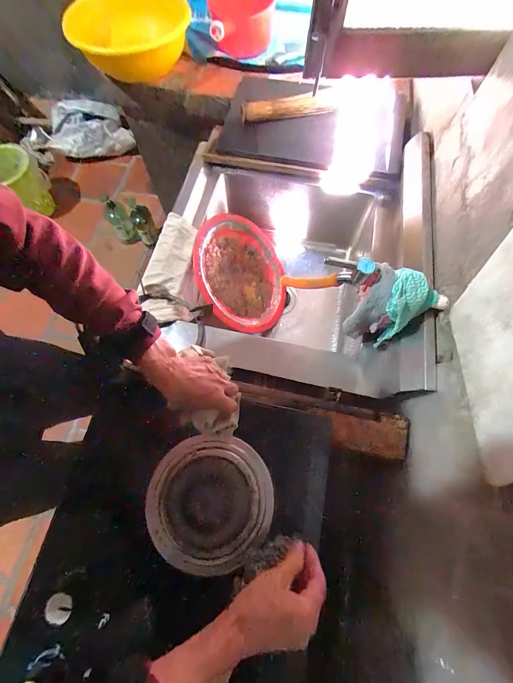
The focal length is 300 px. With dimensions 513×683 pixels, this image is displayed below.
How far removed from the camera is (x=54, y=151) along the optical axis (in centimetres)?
186.5

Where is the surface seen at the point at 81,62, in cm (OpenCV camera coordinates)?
(-96.5, -153.9, 164.9)

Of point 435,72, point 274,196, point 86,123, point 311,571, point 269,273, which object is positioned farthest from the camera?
point 86,123

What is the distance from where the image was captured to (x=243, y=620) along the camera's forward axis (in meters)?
0.301

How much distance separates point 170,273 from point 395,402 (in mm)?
537

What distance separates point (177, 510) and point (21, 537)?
1.179 meters

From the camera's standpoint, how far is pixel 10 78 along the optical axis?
177.6cm

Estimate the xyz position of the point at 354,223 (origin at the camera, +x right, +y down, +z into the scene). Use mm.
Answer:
(278, -333, 845)

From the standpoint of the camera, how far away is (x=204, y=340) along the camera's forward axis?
0.642 metres

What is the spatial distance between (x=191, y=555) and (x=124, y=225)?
1615mm

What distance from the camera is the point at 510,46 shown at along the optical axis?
1.416ft

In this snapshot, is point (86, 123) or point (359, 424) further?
point (86, 123)

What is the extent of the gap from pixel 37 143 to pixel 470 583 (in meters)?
2.718

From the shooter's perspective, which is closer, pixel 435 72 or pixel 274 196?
pixel 435 72

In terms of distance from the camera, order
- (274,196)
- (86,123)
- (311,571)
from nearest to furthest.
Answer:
(311,571), (274,196), (86,123)

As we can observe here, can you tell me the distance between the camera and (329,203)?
0.802 meters

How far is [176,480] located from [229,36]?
172.8 cm

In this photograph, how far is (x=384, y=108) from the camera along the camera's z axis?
32.87 inches

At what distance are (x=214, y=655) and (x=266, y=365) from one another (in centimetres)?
44.2

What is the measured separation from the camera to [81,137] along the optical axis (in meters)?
1.832

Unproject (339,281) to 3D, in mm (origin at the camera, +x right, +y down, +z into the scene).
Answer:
(142, -103, 512)

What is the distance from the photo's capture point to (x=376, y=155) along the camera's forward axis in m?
1.085

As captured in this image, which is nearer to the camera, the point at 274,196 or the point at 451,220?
the point at 451,220
